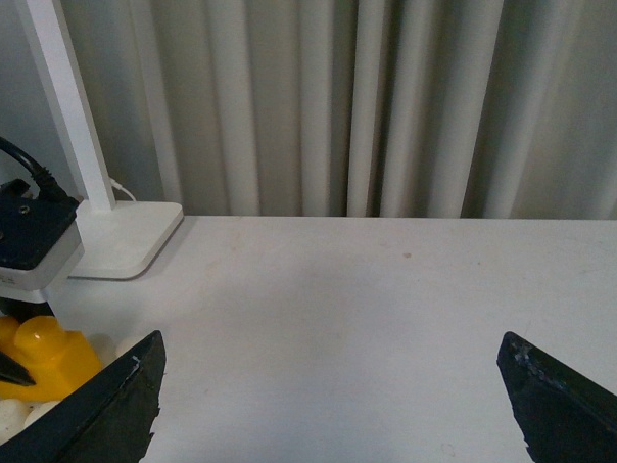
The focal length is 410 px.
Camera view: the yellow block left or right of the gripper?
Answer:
Left.
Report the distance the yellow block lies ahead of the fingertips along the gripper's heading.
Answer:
10.6 centimeters.
